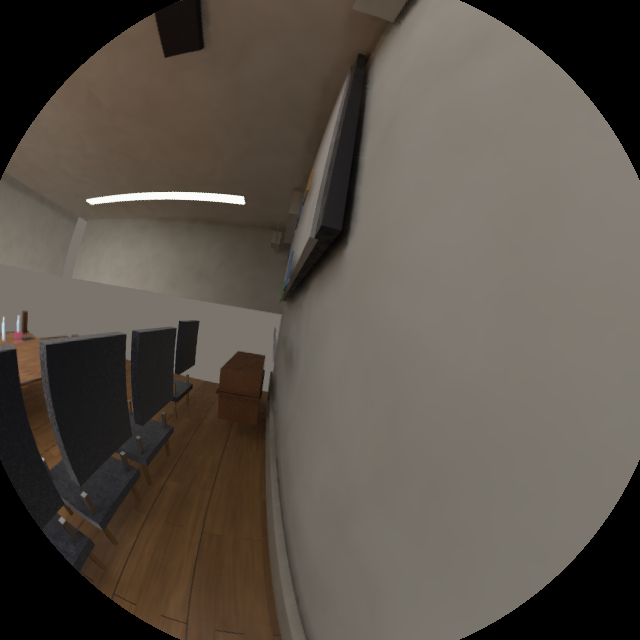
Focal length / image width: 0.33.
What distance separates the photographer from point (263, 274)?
12.208ft

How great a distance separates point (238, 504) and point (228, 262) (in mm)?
3678

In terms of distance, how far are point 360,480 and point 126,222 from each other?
575.3cm

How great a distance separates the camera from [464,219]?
0.467 feet

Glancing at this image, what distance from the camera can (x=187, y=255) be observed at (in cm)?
337.5

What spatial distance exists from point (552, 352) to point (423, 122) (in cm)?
33.7

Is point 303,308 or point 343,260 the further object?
point 303,308

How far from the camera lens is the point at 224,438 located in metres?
2.046

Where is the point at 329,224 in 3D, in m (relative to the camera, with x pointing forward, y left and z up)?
(0.457, -0.022, 0.223)

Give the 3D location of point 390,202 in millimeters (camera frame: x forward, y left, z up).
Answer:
(289, -113, 189)

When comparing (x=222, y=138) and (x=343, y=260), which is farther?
(x=222, y=138)

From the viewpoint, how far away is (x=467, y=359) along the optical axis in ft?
0.427

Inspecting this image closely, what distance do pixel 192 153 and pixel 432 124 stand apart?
2.647m

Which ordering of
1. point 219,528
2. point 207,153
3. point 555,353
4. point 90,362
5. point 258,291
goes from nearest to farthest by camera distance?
point 555,353
point 90,362
point 219,528
point 207,153
point 258,291

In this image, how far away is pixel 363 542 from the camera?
0.163 metres

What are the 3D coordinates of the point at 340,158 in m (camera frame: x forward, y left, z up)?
(0.462, -0.057, 0.448)

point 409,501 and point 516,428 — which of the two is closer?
point 516,428

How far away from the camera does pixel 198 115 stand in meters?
1.006

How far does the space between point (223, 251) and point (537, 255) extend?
4171 mm

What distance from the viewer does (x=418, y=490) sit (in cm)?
13.2

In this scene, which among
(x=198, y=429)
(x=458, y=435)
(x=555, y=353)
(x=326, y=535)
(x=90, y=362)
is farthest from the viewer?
(x=198, y=429)

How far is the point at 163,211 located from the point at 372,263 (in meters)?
4.537

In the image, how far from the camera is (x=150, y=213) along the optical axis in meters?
2.928
